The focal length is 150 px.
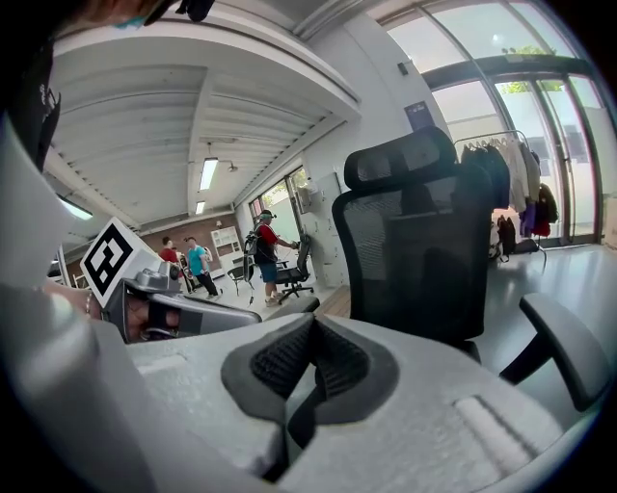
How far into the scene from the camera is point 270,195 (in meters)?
4.192

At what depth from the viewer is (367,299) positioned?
1.601 ft

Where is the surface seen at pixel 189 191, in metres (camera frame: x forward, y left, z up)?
(2.596, 2.745, 1.141)

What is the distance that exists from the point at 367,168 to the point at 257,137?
2494 mm

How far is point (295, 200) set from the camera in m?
3.564

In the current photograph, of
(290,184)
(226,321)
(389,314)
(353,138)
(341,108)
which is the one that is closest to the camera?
(226,321)

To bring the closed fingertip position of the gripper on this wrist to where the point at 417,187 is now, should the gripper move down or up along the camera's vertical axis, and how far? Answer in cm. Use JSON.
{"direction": "up", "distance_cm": 21.8}

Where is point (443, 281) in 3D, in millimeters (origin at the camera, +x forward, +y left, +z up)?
(328, -377, -114)

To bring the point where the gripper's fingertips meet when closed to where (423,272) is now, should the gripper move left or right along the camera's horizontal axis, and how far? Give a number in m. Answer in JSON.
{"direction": "right", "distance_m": 0.336}

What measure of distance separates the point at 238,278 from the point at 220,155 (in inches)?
100.44

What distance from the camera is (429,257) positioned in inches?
14.00

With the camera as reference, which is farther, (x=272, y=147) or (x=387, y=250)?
(x=272, y=147)

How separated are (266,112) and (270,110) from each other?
0.062 meters

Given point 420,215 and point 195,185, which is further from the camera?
point 195,185

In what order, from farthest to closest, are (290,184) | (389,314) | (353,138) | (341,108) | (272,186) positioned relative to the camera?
(272,186) → (290,184) → (353,138) → (341,108) → (389,314)

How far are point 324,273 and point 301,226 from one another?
153.5 cm

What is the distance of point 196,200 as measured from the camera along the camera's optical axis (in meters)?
3.688

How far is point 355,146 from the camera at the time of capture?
192.9 cm

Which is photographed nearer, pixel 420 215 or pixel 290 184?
pixel 420 215

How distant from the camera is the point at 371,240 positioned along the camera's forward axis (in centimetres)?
47.4

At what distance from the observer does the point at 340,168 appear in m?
1.845

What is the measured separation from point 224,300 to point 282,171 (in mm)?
3308

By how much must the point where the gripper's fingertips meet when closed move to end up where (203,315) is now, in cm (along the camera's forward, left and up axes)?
(0.1, 9.2, -1.4)

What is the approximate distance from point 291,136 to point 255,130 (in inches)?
28.34

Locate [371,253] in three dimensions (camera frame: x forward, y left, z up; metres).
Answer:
(0.476, -0.201, -0.039)

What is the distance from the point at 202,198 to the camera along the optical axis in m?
3.830

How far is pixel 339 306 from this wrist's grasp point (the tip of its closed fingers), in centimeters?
182.8
